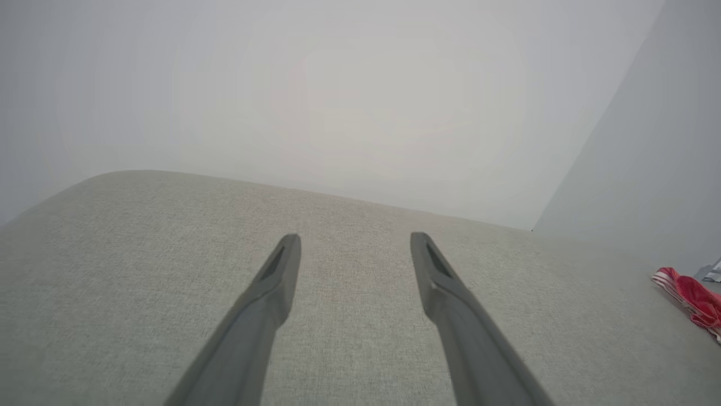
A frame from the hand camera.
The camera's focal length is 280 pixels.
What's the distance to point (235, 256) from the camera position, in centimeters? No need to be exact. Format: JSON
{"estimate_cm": 28}
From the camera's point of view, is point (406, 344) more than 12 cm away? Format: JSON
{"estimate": true}
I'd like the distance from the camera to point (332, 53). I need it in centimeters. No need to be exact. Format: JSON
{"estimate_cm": 54}
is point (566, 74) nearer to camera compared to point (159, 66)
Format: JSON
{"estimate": false}
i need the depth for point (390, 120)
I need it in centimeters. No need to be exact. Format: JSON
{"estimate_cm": 62}
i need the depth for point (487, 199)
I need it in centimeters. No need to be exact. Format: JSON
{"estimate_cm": 74}
